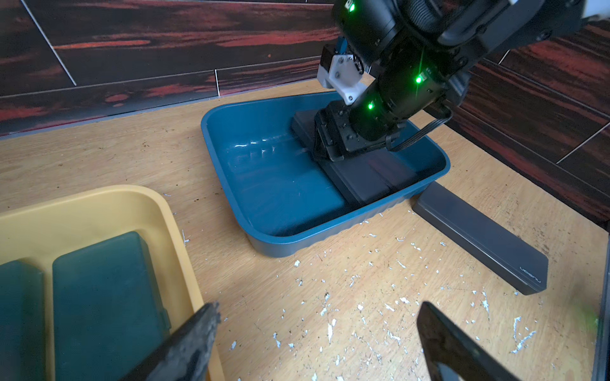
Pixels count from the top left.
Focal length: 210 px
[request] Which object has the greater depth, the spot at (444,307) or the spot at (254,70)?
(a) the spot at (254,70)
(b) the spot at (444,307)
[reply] a
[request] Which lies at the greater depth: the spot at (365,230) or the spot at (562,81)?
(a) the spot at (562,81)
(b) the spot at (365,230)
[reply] a
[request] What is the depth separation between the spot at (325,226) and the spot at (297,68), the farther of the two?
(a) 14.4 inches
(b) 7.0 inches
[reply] a
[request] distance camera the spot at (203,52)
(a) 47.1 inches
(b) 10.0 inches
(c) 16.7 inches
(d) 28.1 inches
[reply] c
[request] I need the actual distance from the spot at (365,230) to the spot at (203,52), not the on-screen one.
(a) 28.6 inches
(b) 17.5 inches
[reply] b
